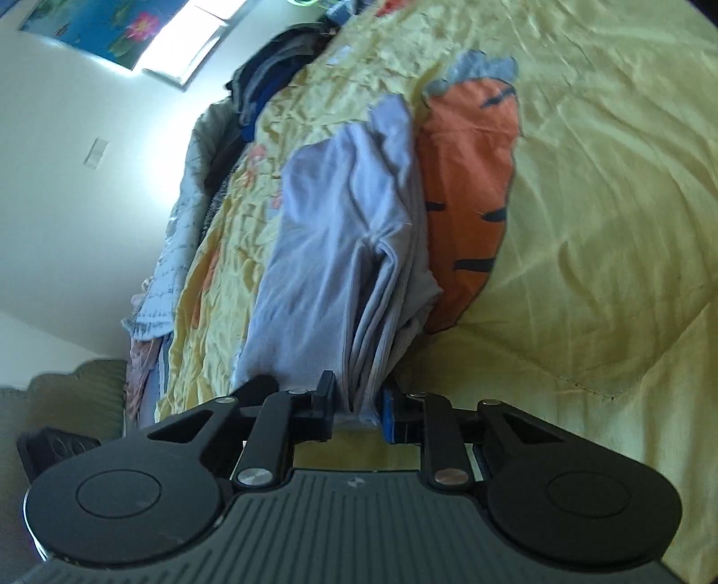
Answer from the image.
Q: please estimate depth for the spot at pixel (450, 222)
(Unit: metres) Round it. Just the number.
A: 0.2
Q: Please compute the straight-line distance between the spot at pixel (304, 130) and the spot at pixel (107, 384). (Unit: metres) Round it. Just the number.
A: 1.8
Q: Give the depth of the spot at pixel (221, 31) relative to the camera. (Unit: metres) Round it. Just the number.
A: 1.5
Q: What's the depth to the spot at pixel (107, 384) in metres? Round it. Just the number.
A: 1.5
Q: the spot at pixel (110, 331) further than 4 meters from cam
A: no
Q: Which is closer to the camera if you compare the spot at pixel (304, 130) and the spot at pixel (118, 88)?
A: spot at pixel (304, 130)
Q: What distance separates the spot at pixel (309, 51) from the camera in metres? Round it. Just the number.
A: 0.6
